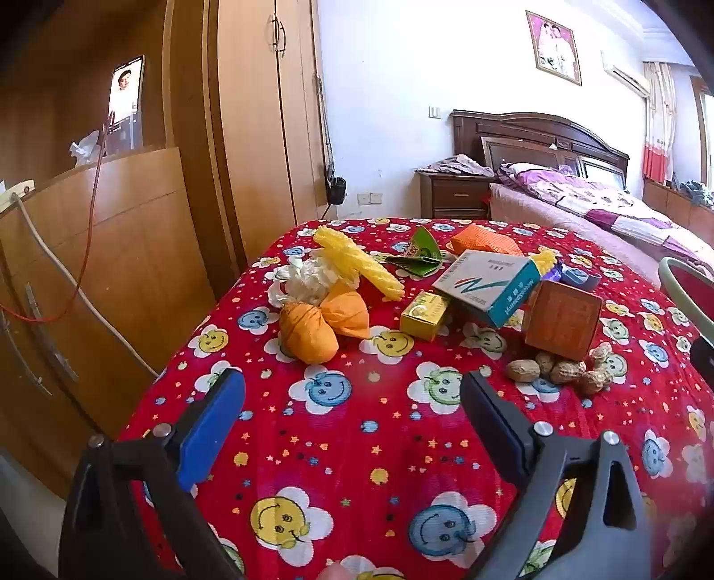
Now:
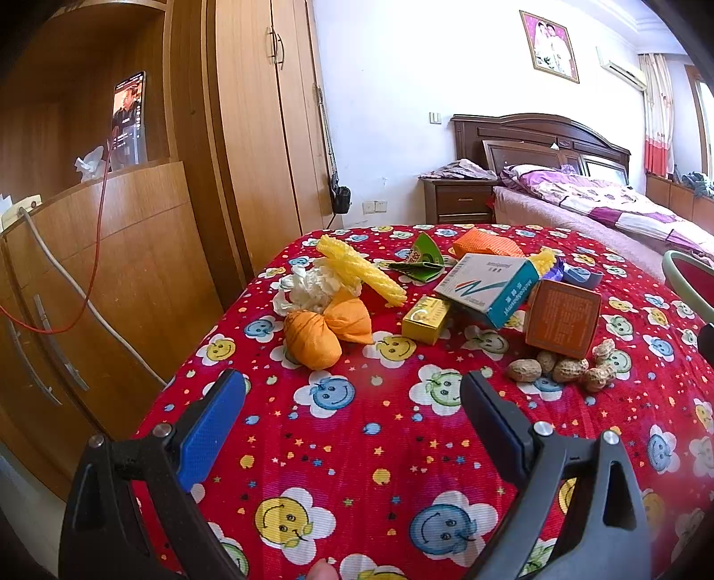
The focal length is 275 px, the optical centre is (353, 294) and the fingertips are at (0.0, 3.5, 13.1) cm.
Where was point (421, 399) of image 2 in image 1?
[419, 397]
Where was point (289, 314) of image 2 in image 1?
[285, 306]
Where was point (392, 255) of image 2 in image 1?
[388, 248]
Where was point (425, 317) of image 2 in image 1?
[423, 313]
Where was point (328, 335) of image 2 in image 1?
[325, 329]
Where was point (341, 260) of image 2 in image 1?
[339, 252]
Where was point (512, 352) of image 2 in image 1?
[510, 352]
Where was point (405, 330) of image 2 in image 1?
[403, 325]
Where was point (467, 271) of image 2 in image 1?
[467, 267]
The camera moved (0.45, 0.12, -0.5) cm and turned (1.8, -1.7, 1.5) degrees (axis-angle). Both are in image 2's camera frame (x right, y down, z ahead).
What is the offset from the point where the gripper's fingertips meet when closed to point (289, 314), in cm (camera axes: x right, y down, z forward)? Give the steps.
Same point in image 1: (285, 306)
Lens distortion: small
Without the rotation = (285, 306) rotated by (-1.8, 1.7, -1.5) degrees = (294, 316)
Parallax in x = 294 − 289 = 5 px, too small to triangulate
Depth by eye ≈ 20.3 cm
Right of the camera = (x − centre x) × depth ÷ focal length = (289 − 353) × 20.3 ÷ 275 = -4.7 cm
Down from the camera = (y − centre y) × depth ÷ focal length = (314 − 294) × 20.3 ÷ 275 = 1.5 cm
Offset = (right, down, depth) − fingertips = (-4.7, 1.5, 20.3) − (0.0, 3.5, 13.1) = (-4.7, -2.0, 7.2) cm
Would closing now pinch that exact spot? no
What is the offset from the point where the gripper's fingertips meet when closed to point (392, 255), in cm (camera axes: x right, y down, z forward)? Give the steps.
Same point in image 1: (388, 248)
Lens distortion: small
Without the rotation = (388, 248) rotated by (-1.8, 1.7, -1.5) degrees = (395, 256)
Parallax in x = 395 − 392 = 3 px, too small to triangulate
Depth by eye ≈ 36.3 cm
Right of the camera ≈ 5.1 cm
Down from the camera ≈ -5.3 cm
Offset = (right, down, depth) − fingertips = (5.1, -5.3, 36.3) − (0.0, 3.5, 13.1) = (5.1, -8.8, 23.2) cm
Would closing now pinch that exact spot? no
